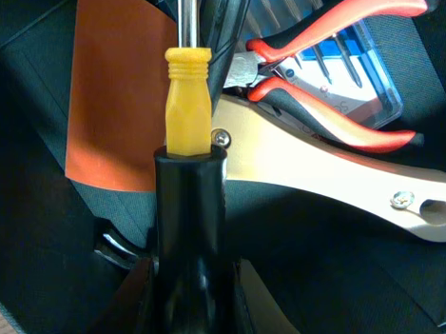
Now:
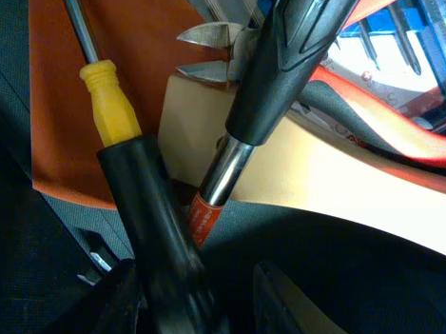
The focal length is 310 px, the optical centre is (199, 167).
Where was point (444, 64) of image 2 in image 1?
[379, 80]
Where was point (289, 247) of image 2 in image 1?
[269, 226]
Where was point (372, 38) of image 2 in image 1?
[325, 61]
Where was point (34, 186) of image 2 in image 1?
[66, 175]
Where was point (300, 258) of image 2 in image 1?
[279, 235]
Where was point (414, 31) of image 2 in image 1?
[355, 56]
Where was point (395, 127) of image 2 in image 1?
[336, 122]
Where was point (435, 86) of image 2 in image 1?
[375, 96]
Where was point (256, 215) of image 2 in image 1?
[242, 199]
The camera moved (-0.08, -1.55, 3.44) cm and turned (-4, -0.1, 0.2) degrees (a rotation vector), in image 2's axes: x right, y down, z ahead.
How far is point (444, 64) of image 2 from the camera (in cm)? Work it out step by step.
Match in image 1: (379, 80)
Lens distortion: small
Corrected for the turn = (379, 80) rotated by (4, 0.1, -0.2) degrees = (383, 55)
Parallax in x = 383 - 444 = -61 px
Pixels from centre = 383 - 199 = 184 px
Depth = (focal length · move right - pixels from centre · move ahead) / parallax = (310 · (-0.08) - 184 · 3.44) / (-61) = (-24.8 - 632.96) / (-61) = -657.76 / (-61) = 10.8 cm
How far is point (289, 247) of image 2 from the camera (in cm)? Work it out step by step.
Match in image 1: (269, 226)
Lens distortion: small
Corrected for the turn = (269, 226) rotated by (4, 0.1, -0.2) degrees = (269, 204)
Parallax in y = 204 - 247 = -43 px
Pixels from centre = 204 - 167 = 37 px
Depth = (focal length · move down - pixels from centre · move ahead) / parallax = (310 · (-1.55) - 37 · 3.44) / (-43) = (-480.5 - 127.28) / (-43) = -607.78 / (-43) = 14.1 cm
